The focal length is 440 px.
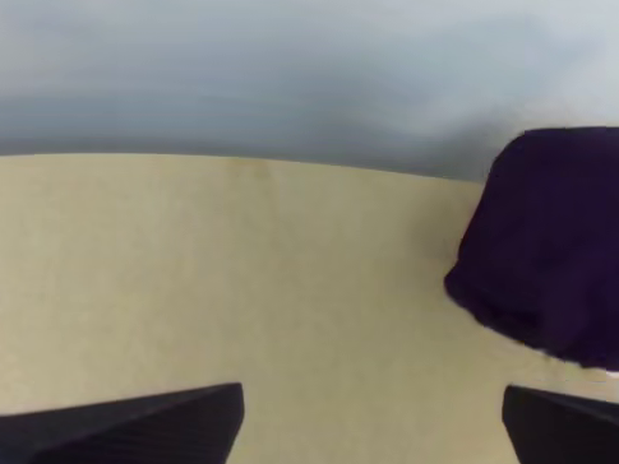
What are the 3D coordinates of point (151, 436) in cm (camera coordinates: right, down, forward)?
(-2.8, 3.4, 6.7)

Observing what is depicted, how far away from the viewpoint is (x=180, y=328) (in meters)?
0.322

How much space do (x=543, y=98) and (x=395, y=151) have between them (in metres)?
0.256

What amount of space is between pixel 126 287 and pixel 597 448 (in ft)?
1.044

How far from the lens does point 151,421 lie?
0.067m

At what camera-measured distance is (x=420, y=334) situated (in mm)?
430

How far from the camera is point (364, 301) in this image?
16.24 inches

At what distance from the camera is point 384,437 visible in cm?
36.6

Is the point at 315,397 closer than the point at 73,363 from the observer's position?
No

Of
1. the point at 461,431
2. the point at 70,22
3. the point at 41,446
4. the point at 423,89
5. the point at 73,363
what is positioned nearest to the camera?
the point at 41,446

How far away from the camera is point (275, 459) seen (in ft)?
1.029

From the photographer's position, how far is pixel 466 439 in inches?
16.03

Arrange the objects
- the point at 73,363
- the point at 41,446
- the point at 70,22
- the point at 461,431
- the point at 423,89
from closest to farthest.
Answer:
1. the point at 41,446
2. the point at 73,363
3. the point at 70,22
4. the point at 461,431
5. the point at 423,89

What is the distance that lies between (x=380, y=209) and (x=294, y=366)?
7.77 inches

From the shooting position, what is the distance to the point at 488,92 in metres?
0.568

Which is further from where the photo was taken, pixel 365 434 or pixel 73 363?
pixel 365 434

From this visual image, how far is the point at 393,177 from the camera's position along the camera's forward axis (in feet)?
1.626

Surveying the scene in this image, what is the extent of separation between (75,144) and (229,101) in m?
0.204

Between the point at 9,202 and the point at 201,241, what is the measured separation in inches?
6.58

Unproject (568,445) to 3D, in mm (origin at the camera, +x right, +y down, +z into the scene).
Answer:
(50, 41, 67)

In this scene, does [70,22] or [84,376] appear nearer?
[84,376]

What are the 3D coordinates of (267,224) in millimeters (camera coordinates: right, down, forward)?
(-38, -7, 393)

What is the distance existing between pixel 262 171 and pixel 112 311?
0.188 metres
